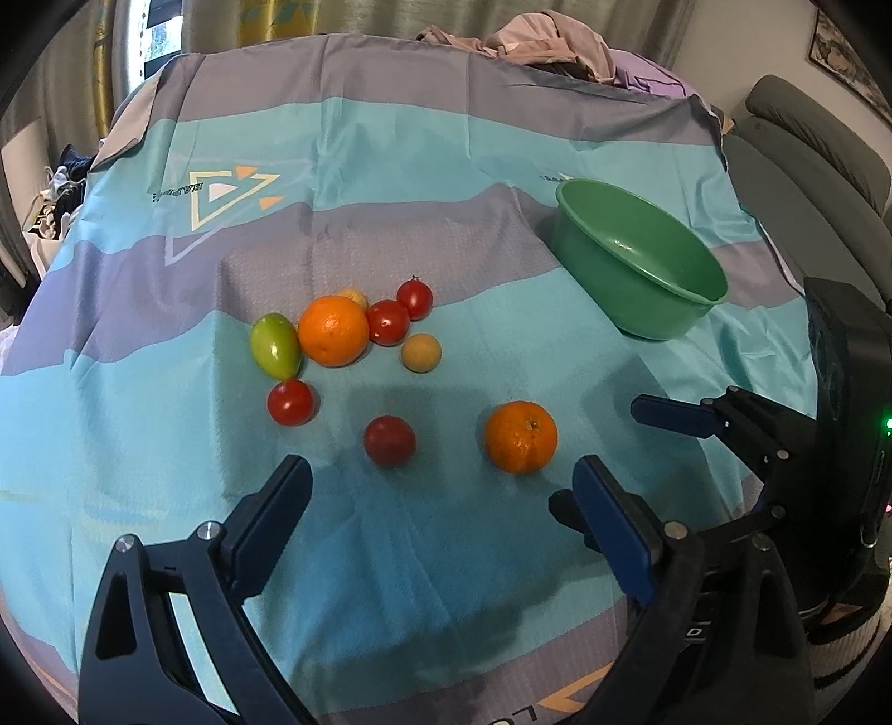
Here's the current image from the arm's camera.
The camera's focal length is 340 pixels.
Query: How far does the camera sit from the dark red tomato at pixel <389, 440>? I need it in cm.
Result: 17.3 cm
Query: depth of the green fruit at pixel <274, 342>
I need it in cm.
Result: 18.8 cm
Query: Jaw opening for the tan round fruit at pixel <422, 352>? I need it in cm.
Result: 2.7 cm
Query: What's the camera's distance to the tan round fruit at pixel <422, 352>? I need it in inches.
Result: 8.5 in
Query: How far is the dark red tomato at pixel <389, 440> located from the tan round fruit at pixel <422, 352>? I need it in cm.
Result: 6.4 cm
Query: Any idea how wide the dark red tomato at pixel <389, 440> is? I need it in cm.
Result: 2.8 cm
